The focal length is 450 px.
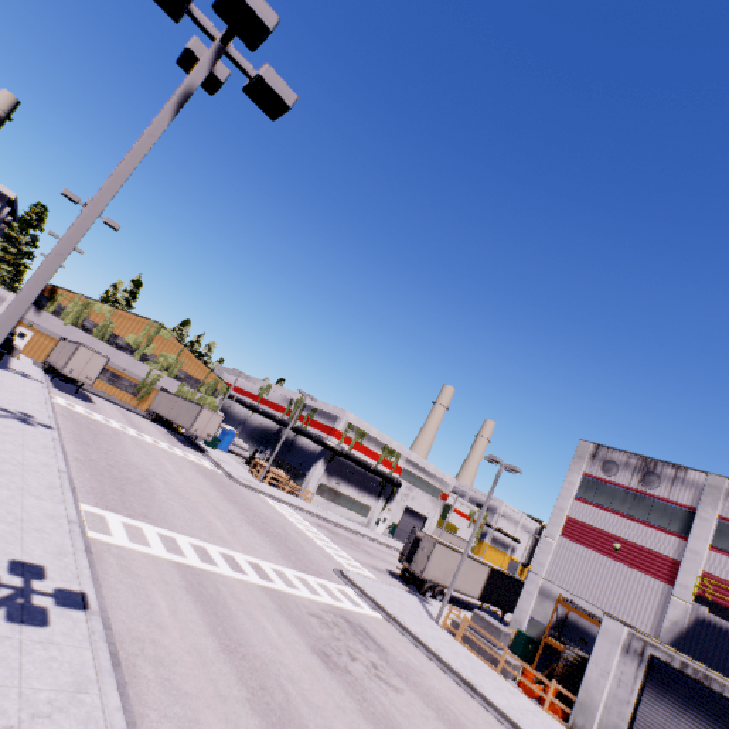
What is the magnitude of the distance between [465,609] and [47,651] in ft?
116

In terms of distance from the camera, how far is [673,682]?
60.3 ft

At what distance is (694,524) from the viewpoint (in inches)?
1043

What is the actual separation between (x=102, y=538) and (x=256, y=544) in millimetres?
10074

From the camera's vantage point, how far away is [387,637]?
65.4ft

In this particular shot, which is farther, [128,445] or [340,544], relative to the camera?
[340,544]

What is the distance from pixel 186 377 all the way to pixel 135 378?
5.96 m

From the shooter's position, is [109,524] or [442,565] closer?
[109,524]

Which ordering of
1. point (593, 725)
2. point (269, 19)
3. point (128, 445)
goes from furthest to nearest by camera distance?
point (128, 445) > point (593, 725) > point (269, 19)

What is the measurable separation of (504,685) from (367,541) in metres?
26.5

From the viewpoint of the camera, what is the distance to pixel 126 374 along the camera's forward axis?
54759 mm

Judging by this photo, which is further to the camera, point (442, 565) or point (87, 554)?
point (442, 565)

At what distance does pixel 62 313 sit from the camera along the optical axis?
5012cm

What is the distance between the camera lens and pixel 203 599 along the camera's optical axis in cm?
1427

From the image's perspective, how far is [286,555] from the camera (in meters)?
24.6

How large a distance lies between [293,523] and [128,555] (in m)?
21.5

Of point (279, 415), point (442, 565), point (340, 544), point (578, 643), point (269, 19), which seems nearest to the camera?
point (269, 19)

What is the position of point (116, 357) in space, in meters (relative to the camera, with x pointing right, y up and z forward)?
(-29.11, 0.83, 53.71)

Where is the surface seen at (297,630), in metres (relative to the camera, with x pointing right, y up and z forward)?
(-2.25, -9.05, 15.72)

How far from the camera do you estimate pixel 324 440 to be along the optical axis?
169 ft

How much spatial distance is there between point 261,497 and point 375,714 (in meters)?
27.5

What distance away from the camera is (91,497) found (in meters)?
17.8

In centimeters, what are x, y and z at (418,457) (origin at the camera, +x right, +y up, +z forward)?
(721, -1247, 6073)
